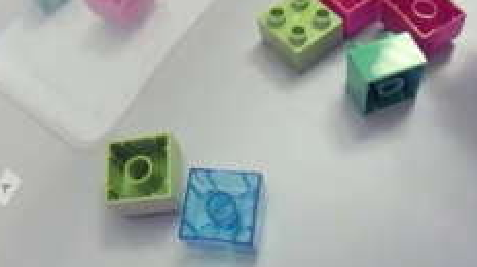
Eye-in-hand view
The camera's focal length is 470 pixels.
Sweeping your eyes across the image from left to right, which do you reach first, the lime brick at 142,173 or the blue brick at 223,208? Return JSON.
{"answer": "the lime brick"}
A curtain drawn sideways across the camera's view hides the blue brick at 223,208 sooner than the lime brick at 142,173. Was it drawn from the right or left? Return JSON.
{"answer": "right"}
